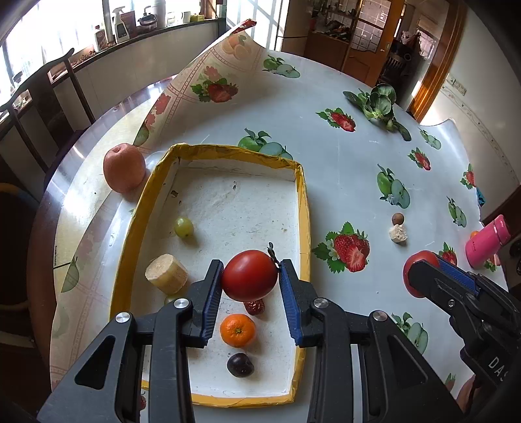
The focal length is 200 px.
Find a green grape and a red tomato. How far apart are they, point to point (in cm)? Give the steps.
Green grape: at (184, 227), depth ~ 22.5 cm
Red tomato: at (249, 275), depth ~ 10.4 cm
Difference across the image ~ 7.8 cm
Depth difference = 22.5 - 10.4 = 12.1 cm
Total distance = sqrt(difference across the image**2 + depth difference**2) = sqrt(7.8**2 + 12.1**2) = 14.4 cm
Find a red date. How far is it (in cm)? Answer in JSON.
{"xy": [255, 307], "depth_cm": 18.8}
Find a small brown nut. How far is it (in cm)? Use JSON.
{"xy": [398, 219], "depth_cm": 26.5}
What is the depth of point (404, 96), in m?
1.703
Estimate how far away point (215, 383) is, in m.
0.154
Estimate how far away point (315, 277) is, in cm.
22.9
